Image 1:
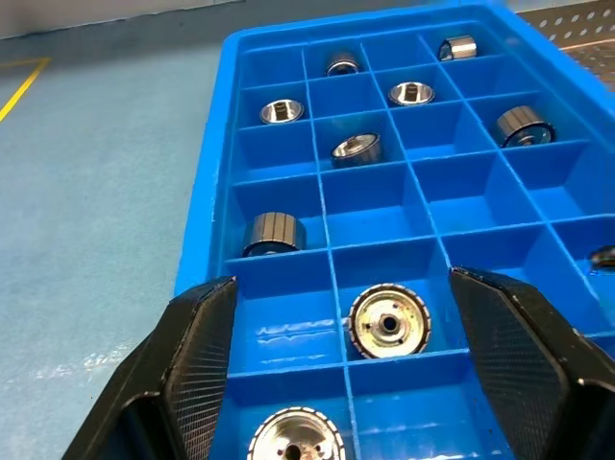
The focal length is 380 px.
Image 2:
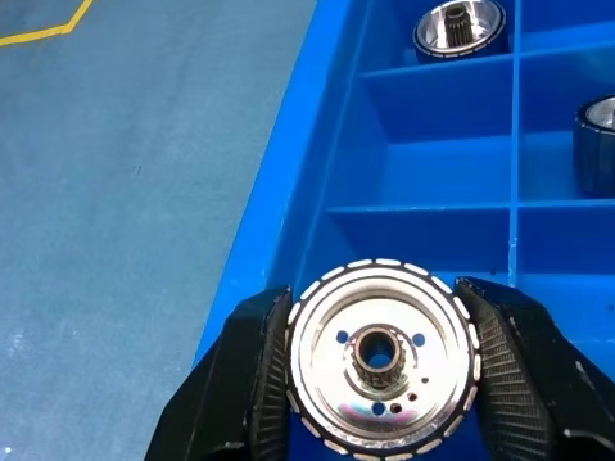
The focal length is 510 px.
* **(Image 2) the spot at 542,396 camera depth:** 2.5 in
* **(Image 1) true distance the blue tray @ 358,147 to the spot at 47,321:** 8.5 in
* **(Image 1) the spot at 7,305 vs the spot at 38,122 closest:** the spot at 7,305
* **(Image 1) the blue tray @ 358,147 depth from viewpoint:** 9.7 in
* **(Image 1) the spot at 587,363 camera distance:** 2.4 in
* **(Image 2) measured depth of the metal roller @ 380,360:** 3.8 in
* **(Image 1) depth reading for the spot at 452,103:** 9.9 in
